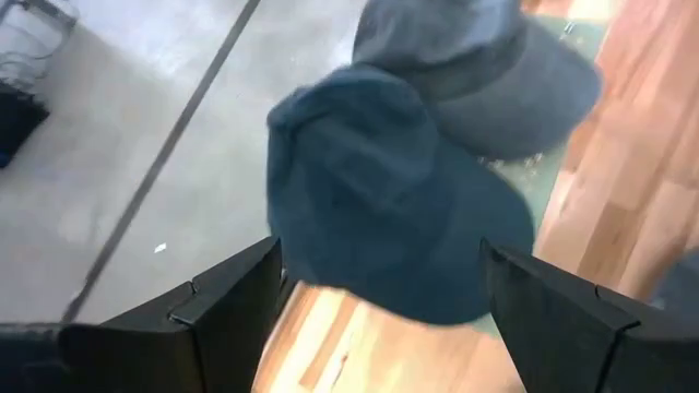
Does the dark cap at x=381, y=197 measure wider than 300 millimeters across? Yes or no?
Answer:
no
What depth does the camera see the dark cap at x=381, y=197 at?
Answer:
roughly 24.8 centimeters
